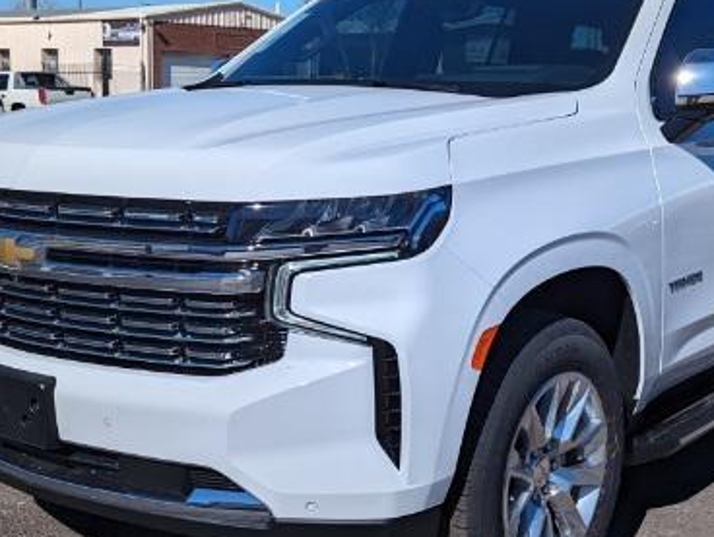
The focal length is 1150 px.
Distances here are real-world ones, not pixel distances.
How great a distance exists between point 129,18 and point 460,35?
147 ft

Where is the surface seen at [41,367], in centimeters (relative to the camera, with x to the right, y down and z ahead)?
(-83, 26, 305)

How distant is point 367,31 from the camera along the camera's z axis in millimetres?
4559

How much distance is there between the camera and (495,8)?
170 inches

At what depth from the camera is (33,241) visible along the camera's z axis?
9.87ft

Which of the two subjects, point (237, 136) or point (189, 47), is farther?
point (189, 47)

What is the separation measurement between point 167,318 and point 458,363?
73cm

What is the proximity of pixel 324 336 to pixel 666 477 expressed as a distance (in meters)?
2.48

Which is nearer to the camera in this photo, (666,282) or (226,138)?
(226,138)

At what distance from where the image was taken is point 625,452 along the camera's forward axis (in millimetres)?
3793

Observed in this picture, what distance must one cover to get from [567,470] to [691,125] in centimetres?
127

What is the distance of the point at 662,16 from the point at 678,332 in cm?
110

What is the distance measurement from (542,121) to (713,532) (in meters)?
1.76

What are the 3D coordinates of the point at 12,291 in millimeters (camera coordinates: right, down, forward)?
(-930, 63, 3130)

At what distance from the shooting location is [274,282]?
8.93ft

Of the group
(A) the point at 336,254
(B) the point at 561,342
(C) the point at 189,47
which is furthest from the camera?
(C) the point at 189,47

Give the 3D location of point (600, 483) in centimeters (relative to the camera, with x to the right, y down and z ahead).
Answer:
(76, 67, 354)

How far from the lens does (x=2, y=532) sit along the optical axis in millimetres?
4099

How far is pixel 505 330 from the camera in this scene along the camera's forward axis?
3.08 meters

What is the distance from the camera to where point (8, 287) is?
10.3 ft

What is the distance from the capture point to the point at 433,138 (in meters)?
2.96

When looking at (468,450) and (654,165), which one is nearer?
(468,450)

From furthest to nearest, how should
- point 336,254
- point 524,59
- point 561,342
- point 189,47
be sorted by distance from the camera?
1. point 189,47
2. point 524,59
3. point 561,342
4. point 336,254
